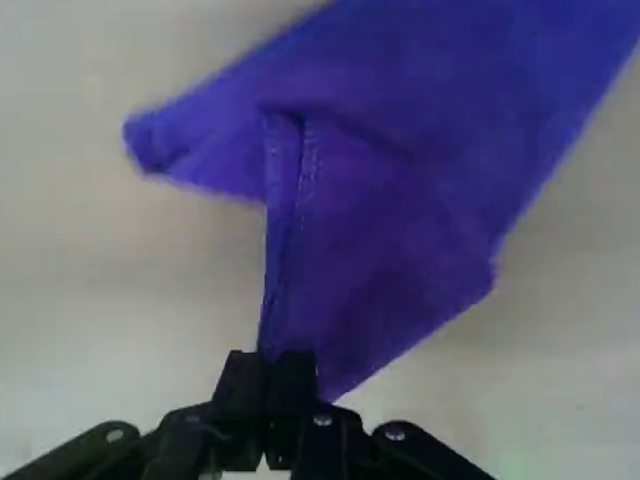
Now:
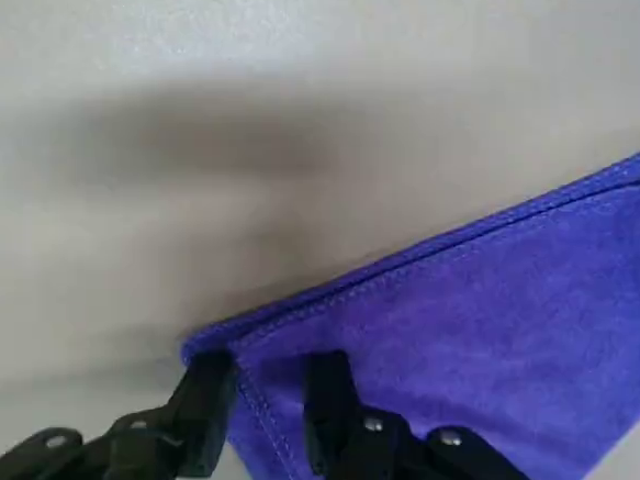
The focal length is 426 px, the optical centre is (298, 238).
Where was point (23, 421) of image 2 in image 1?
[25, 191]
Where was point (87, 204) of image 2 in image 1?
[28, 26]
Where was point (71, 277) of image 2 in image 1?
[31, 84]
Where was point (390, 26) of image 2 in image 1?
out of view
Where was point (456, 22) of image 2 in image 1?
out of view
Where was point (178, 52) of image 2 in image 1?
out of view
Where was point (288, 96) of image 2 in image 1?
out of view
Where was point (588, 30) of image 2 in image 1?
out of view
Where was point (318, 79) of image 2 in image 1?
out of view
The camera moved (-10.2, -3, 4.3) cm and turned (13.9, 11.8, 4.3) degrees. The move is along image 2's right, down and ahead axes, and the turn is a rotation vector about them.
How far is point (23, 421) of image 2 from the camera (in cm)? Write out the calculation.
In image 1: (25, 191)
Lens distortion: small
Without the rotation = (25, 191) rotated by (-13.9, -11.8, -4.3) degrees = (-123, 325)
Disparity in x = -123 - 23 = -146 px
Pixels from centre = -123 - 298 = -421 px
Depth = (focal length * move right - pixels from centre * move ahead) / disparity = (426 * (-10.2) - (-421) * 4.3) / (-146) = (-4345.2 - (-1810.3)) / (-146) = -2534.9 / (-146) = 17.4 cm
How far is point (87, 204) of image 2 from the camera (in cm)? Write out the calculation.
In image 1: (28, 26)
Lens distortion: small
Without the rotation = (28, 26) rotated by (-13.9, -11.8, -4.3) degrees = (-96, 144)
Disparity in x = -96 - 87 = -183 px
Pixels from centre = -96 - 298 = -394 px
Depth = (focal length * move right - pixels from centre * move ahead) / disparity = (426 * (-10.2) - (-394) * 4.3) / (-183) = (-4345.2 - (-1694.2)) / (-183) = -2651 / (-183) = 14.5 cm
